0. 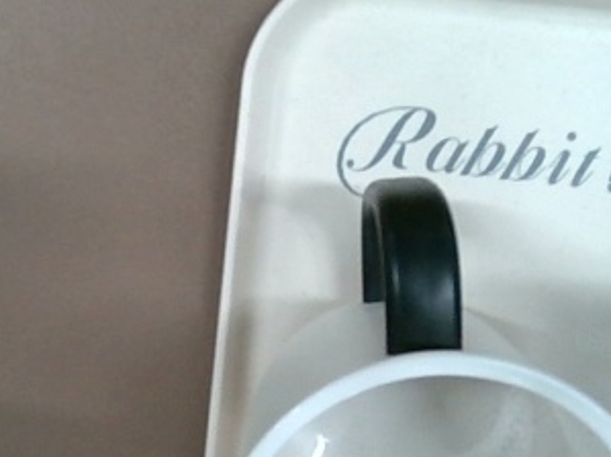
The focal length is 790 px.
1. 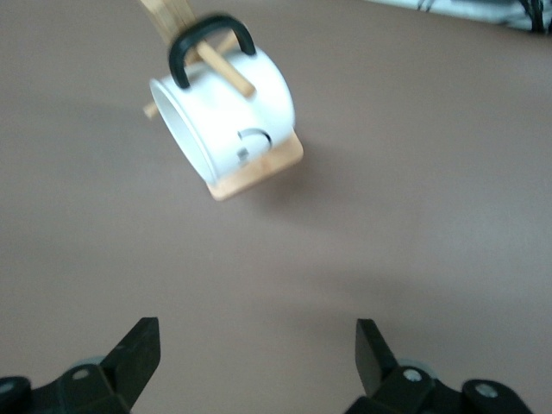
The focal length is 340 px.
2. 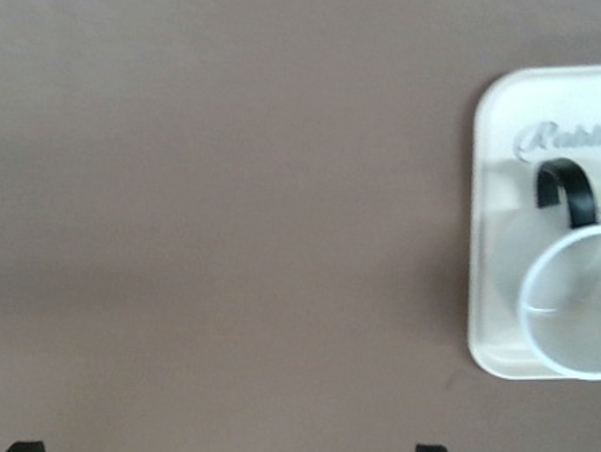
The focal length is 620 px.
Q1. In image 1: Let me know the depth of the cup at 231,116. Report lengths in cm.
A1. Maybe 24.3 centimeters.

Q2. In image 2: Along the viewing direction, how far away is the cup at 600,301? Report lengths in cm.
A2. 44.0 centimeters, roughly.

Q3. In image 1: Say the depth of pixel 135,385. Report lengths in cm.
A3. 12.8 centimeters, roughly.

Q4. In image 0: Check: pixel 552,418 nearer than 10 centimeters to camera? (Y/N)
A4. N

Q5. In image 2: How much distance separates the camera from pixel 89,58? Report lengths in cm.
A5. About 42.6 centimeters.

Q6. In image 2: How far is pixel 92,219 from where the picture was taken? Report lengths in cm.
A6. Depth: 45.4 centimeters.

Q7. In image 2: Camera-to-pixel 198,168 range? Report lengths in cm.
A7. Around 44.2 centimeters.

